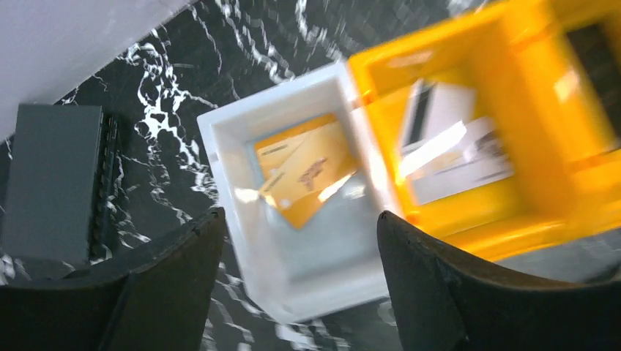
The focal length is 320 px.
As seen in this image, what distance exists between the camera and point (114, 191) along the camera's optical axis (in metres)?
0.333

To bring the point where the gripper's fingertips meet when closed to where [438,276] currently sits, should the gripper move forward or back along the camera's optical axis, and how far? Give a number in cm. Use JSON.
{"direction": "back", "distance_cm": 6.7}

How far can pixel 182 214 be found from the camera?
320 mm

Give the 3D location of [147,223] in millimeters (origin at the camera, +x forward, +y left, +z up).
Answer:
(325, 162, -46)

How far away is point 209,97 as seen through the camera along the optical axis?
1.071 feet

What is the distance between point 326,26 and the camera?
315mm

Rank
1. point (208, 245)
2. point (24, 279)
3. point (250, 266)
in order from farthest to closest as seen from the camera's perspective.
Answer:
point (24, 279)
point (250, 266)
point (208, 245)

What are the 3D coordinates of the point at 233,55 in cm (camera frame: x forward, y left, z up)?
(32.7, 7.3, 12.7)

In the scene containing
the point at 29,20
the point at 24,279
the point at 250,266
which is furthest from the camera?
the point at 24,279

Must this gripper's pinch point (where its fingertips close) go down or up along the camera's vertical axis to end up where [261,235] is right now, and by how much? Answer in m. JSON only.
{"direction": "down", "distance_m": 0.030}

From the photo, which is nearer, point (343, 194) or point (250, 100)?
point (250, 100)

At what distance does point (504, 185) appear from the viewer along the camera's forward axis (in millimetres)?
276

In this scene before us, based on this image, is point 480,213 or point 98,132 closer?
point 480,213

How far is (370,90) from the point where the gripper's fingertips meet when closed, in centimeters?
12.0

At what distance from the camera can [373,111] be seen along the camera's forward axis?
22.2 centimetres

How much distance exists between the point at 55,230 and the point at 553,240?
17.41 inches

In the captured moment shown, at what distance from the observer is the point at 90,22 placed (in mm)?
303

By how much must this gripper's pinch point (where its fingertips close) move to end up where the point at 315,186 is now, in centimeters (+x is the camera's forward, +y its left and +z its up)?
(14.9, -1.2, 1.0)

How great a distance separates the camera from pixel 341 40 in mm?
312

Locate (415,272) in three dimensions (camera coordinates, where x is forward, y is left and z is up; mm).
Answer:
(100, -35, -30)

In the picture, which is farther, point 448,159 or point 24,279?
point 24,279

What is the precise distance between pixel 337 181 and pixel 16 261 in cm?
36.2

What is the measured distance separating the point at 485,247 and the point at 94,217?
1.174 feet

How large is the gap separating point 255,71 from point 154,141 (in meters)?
0.129

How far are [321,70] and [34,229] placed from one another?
0.322m

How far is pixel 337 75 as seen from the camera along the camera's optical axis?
229 mm
